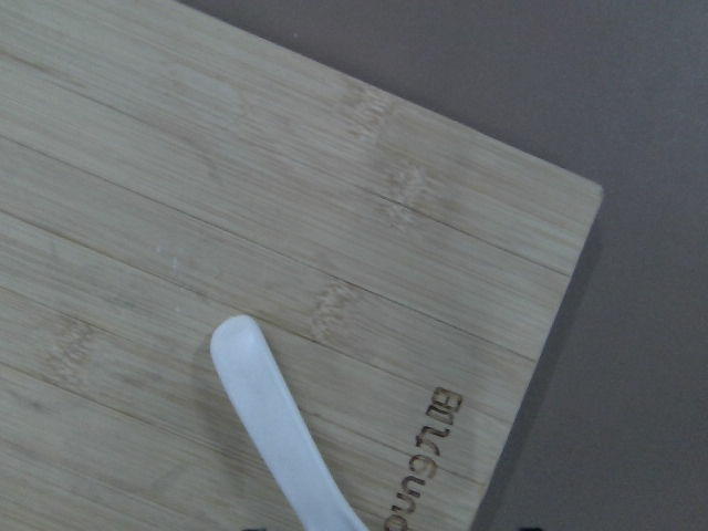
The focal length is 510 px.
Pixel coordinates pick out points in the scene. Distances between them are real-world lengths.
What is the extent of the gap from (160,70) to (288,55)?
1.67 inches

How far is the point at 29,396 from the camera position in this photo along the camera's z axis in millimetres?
167

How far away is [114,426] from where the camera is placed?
0.168 meters

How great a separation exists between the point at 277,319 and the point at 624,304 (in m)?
0.125

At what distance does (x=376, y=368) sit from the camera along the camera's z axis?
0.566 feet

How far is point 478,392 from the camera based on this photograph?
0.572ft

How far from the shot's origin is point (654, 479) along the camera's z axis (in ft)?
0.607

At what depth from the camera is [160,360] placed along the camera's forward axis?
0.555 feet

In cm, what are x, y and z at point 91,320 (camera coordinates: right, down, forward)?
(-8.6, 1.7, 16.8)

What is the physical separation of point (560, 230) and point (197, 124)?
0.418 feet

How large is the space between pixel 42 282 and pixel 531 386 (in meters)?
0.170

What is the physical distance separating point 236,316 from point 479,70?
0.405 feet

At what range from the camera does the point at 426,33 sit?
0.187m

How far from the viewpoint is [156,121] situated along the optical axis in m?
0.170

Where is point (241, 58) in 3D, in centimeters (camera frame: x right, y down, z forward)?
(-3.8, -7.0, 17.2)

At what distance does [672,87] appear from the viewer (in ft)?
0.624

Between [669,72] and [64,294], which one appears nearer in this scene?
[64,294]

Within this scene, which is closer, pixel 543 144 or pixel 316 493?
pixel 316 493

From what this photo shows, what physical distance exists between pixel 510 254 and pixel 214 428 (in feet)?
0.377

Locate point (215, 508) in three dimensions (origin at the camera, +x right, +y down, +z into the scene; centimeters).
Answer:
(-4.6, 7.9, 16.9)

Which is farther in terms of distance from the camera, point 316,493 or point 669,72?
point 669,72
